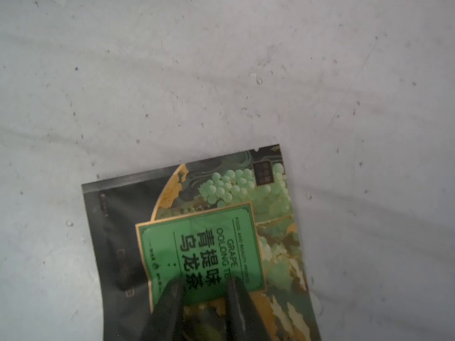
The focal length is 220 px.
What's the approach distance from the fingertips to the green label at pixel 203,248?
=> Something like 0.4 in.
